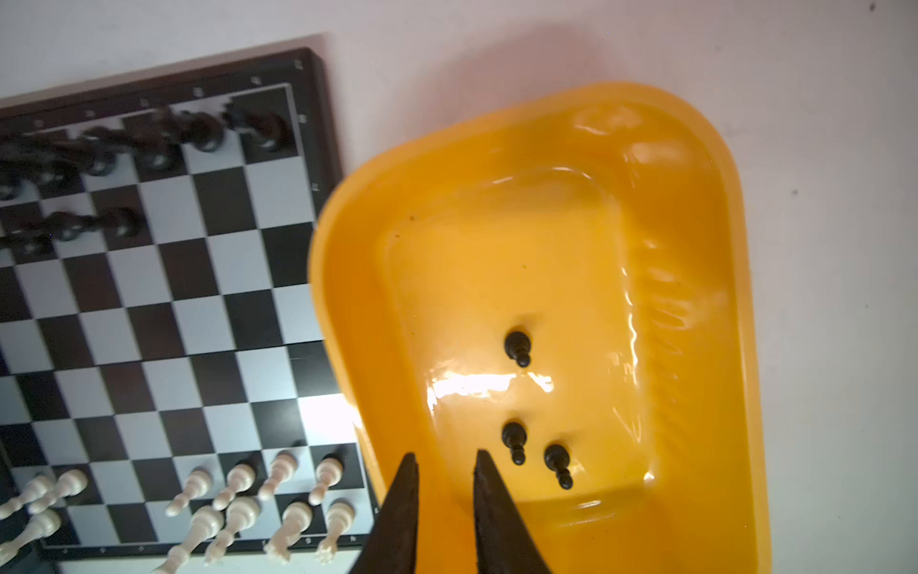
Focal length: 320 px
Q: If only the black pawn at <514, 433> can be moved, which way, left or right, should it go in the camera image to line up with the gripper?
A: Left.
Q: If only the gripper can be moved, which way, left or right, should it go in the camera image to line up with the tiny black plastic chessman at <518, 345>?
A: Right.
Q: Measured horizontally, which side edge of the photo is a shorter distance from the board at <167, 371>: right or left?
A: Left.
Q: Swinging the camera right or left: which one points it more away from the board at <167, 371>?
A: Right.
